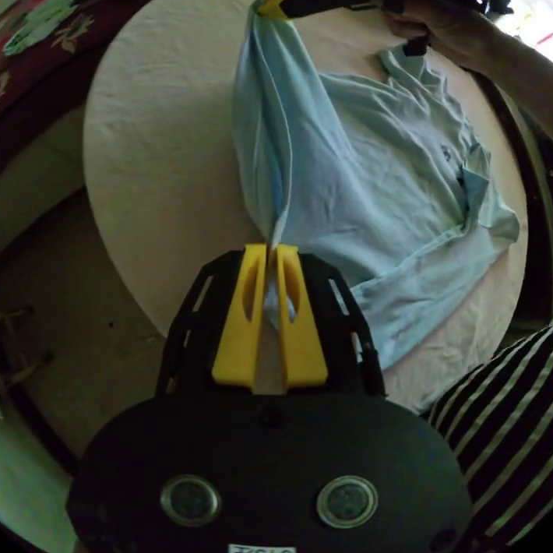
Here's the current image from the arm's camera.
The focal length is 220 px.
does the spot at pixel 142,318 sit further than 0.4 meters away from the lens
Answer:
yes
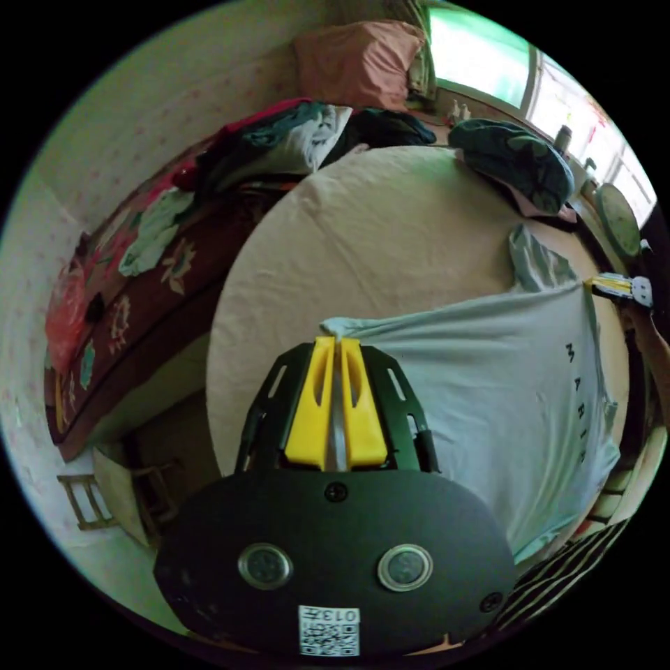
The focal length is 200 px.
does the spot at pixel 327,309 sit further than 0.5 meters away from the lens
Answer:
no
